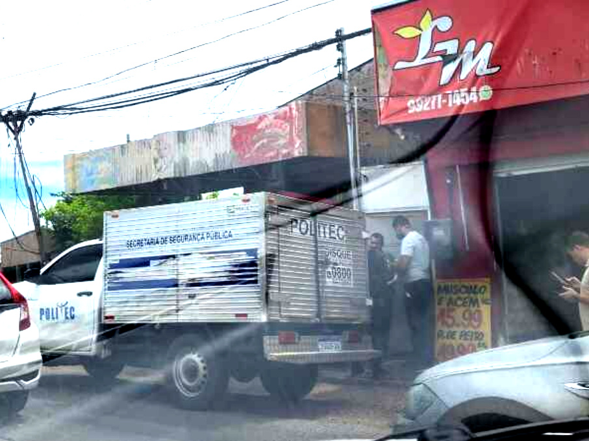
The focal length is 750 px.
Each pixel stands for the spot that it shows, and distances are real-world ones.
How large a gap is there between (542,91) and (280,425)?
16.3 feet

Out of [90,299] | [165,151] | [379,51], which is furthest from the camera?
[165,151]

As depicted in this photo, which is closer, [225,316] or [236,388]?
[225,316]

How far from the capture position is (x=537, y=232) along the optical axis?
10.3 meters

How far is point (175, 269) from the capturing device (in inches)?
309

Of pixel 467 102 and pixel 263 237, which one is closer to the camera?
pixel 263 237

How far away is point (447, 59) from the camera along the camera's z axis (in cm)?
949

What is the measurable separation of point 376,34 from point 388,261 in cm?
313

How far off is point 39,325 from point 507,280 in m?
6.00

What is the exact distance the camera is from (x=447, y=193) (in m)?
10.3

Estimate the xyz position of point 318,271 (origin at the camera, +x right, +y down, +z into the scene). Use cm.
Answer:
(25, 54, 795)

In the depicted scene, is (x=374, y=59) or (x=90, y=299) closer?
(x=90, y=299)

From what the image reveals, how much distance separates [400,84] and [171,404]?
5030 millimetres

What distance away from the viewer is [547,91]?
8.80 metres

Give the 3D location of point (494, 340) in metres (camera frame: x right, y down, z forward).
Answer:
(2.47, 1.49, 9.26)

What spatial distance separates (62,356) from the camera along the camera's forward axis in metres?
8.93

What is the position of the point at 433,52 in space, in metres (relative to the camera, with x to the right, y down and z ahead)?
(1.78, -2.15, 9.61)

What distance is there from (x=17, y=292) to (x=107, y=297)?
1303mm

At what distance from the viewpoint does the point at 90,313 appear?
8640 mm

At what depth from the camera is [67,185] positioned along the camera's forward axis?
17279mm

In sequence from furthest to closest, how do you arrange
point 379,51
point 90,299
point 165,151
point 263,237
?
point 165,151 → point 379,51 → point 90,299 → point 263,237

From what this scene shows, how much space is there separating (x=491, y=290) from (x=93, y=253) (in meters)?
5.01

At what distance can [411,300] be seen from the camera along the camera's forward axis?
935cm
